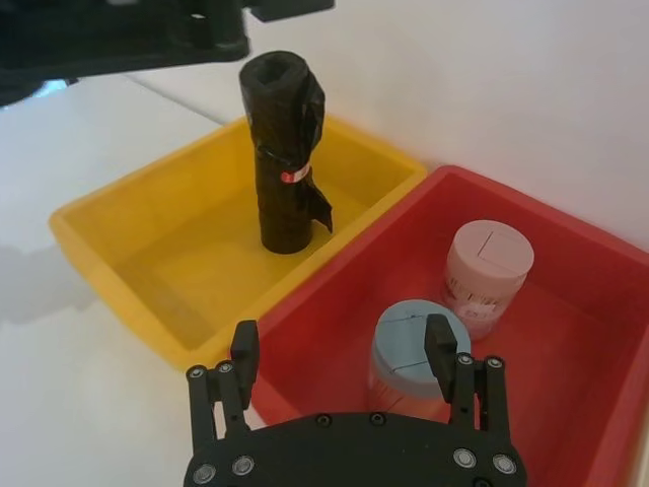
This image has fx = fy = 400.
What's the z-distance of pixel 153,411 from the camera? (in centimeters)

I'd estimate 26.3 centimeters.

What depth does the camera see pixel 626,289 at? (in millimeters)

Roughly 275 millimeters from the viewpoint.

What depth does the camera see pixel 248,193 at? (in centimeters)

Pixel 248,193 sits about 40.4 centimeters away.

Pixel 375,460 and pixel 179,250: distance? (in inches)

11.6 inches

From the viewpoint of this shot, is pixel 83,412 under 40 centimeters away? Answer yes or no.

Yes.

